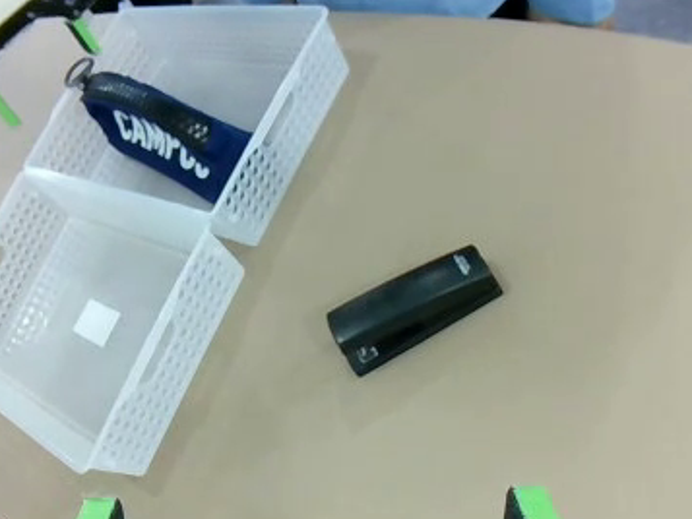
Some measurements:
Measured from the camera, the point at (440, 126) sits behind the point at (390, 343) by 8.2 cm.
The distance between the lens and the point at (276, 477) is 48.9 cm.
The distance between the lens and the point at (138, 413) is 50.6 cm.
